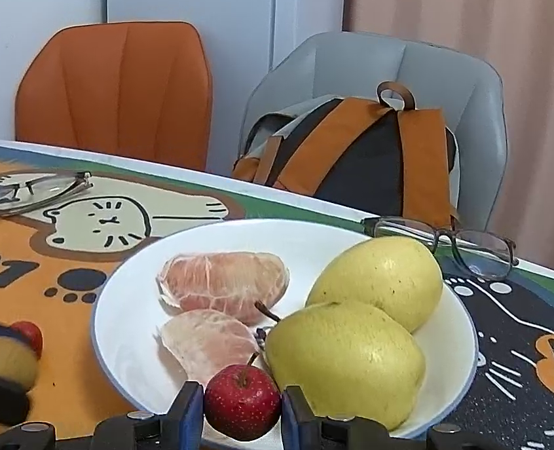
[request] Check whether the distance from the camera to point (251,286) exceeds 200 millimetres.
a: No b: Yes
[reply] b
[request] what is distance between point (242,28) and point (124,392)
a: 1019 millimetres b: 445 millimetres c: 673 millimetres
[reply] a
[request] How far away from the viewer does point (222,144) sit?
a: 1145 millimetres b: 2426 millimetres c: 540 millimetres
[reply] a
